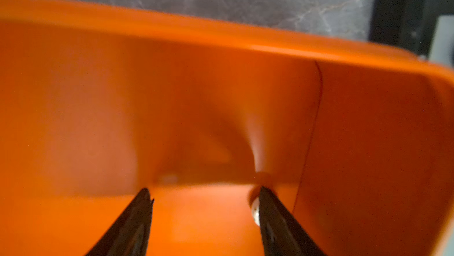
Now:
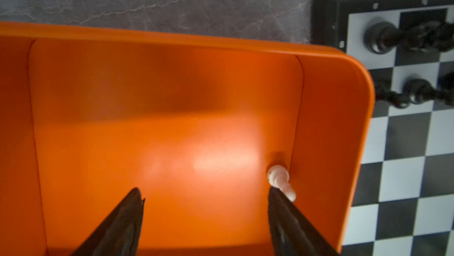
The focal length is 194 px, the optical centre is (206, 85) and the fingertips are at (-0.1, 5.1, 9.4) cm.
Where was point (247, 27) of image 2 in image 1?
[280, 24]
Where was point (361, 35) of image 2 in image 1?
[451, 49]
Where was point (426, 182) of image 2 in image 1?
out of view
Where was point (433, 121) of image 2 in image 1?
out of view
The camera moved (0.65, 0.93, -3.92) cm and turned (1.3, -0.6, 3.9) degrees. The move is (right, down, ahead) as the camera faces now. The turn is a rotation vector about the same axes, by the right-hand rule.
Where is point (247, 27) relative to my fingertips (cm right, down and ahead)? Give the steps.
Same point in image 1: (280, 24)
Lens distortion: small
Without the rotation = (280, 24) rotated by (-1.3, 0.6, -3.9) degrees = (278, 24)
Shift in x = 278 - 247 = 31 px
Pixels from centre = 278 - 206 = 72 px
Depth = (focal length · move right - pixels from centre · move ahead) / shift = (194 · 0.65 - 72 · (-3.92)) / 31 = (126.1 - (-282.24)) / 31 = 408.34 / 31 = 13.2 cm
Right of the camera ≈ 2.8 cm
Down from the camera ≈ -3.7 cm
Offset = (right, down, depth) - fingertips = (2.8, -3.7, 13.2) - (-0.1, 5.1, 9.4) = (2.9, -8.8, 3.8) cm
Between the fingers? no
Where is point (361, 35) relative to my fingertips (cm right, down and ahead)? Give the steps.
Same point in image 1: (451, 49)
Lens distortion: small
Without the rotation = (451, 49) rotated by (-1.3, 0.6, -3.9) degrees = (452, 36)
Shift in x = 452 - 361 = 91 px
Pixels from centre = 452 - 206 = 246 px
Depth = (focal length · move right - pixels from centre · move ahead) / shift = (194 · 0.65 - 246 · (-3.92)) / 91 = (126.1 - (-964.32)) / 91 = 1090.42 / 91 = 12.0 cm
Right of the camera ≈ 9.6 cm
Down from the camera ≈ -2.9 cm
Offset = (right, down, depth) - fingertips = (9.6, -2.9, 12.0) - (-0.1, 5.1, 9.4) = (9.7, -8.0, 2.6) cm
Between the fingers? no
